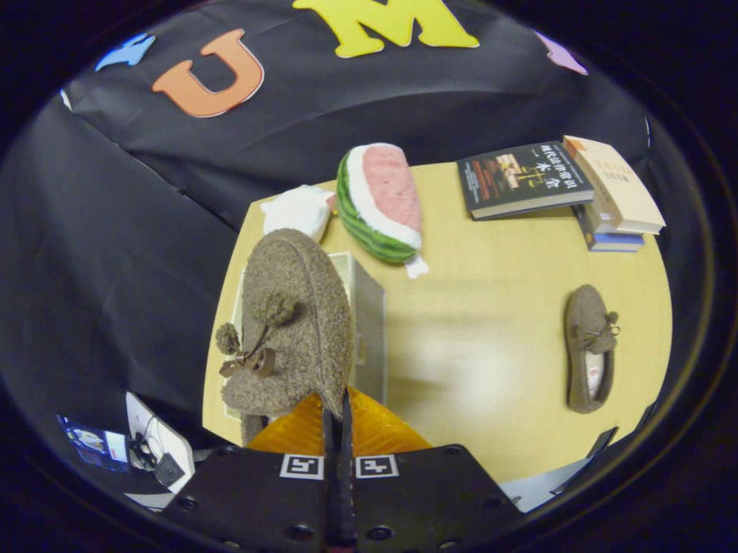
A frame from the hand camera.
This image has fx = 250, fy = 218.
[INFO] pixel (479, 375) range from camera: 13.1in.
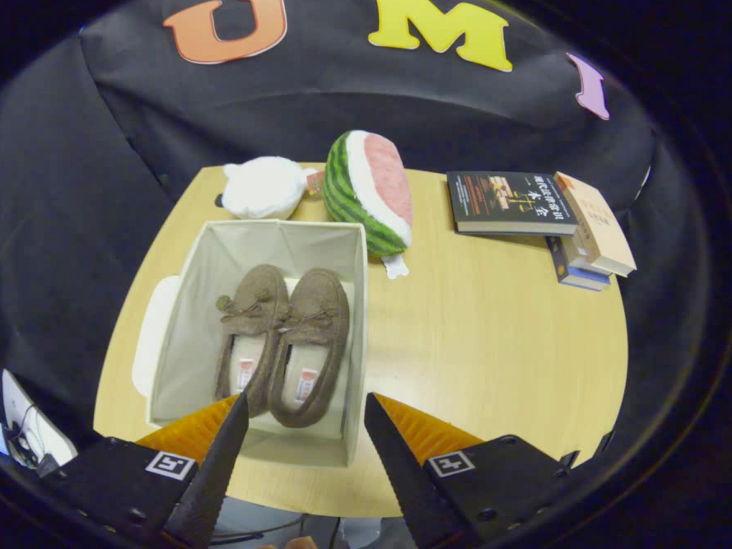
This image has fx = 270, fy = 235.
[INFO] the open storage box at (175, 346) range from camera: 8.1in.
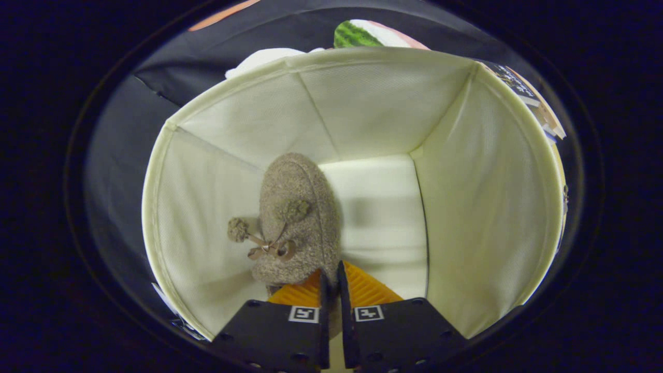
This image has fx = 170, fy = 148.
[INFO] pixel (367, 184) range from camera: 7.9in.
